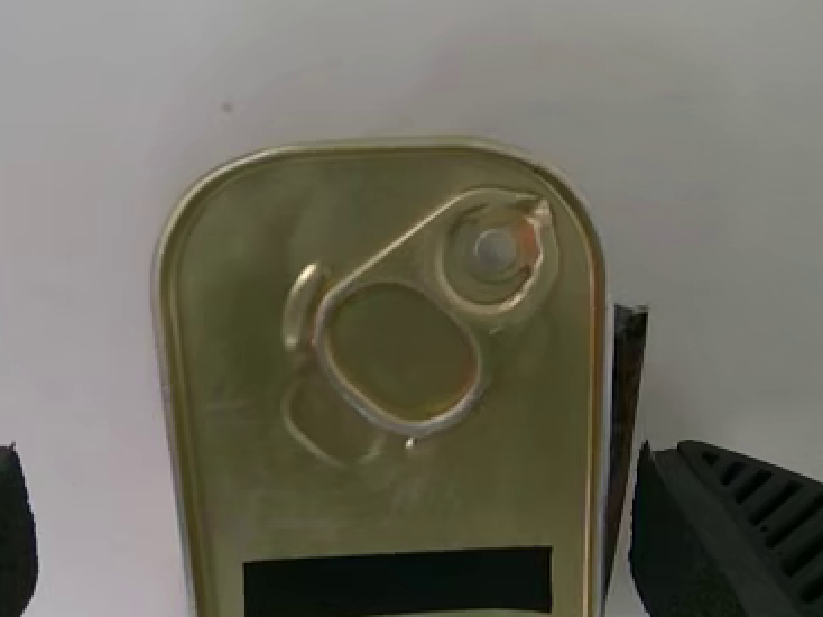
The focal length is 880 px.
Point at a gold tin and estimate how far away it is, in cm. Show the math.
Location: (382, 312)
Opposite edges: (178, 490), (602, 490)
Apparent size = 602 − 178 = 424 px
Physical size ≈ 5.6 cm
Depth = focal length × physical size ÷ apparent size = 880 × 5.6 ÷ 424 = 11.6 cm
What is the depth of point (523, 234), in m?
0.106
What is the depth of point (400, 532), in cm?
11.9
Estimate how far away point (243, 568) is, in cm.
12.0
